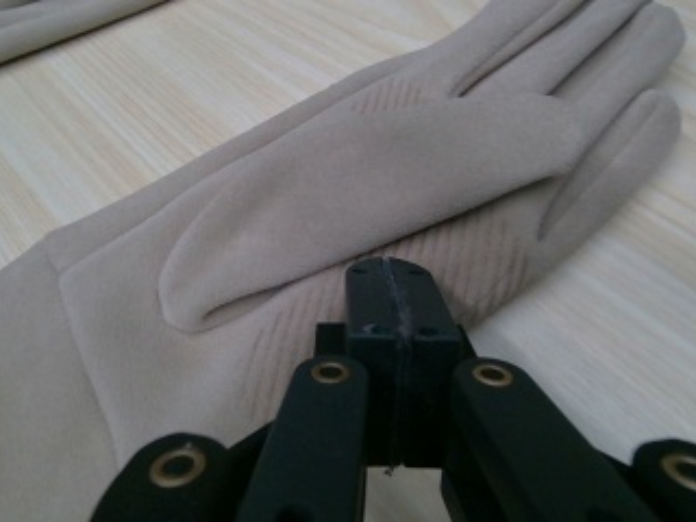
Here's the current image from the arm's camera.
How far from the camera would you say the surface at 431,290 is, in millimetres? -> Approx. 87 mm
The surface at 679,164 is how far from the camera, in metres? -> Approx. 0.131 m
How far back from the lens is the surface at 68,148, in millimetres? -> Approx. 155 mm
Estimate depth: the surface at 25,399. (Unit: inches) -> Approx. 4.0 in
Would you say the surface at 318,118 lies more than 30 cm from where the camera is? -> No
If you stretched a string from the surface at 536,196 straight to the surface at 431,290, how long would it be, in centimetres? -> Approx. 3.9 cm
